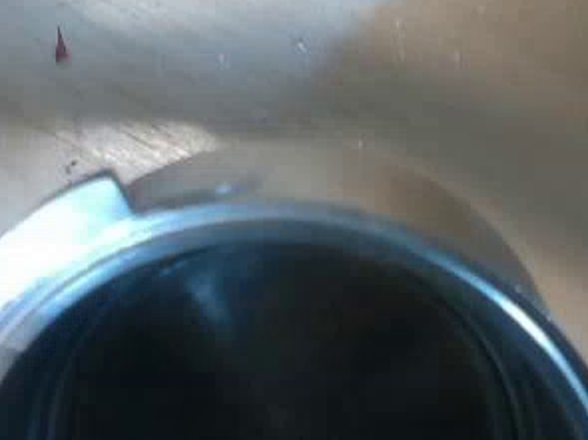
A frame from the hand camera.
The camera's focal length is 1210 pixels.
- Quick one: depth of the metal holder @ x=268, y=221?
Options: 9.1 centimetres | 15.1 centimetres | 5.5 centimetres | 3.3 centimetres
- 9.1 centimetres
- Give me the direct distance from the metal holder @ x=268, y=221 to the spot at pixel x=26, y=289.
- 1.9 centimetres
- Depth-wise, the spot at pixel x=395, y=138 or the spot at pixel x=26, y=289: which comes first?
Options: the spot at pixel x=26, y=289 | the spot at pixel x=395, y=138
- the spot at pixel x=26, y=289
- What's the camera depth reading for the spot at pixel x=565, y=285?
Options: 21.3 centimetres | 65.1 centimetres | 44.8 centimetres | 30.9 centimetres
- 21.3 centimetres
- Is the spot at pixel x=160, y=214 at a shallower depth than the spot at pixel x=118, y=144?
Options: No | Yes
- Yes
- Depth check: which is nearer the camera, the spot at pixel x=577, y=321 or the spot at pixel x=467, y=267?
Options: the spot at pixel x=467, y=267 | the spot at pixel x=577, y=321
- the spot at pixel x=467, y=267
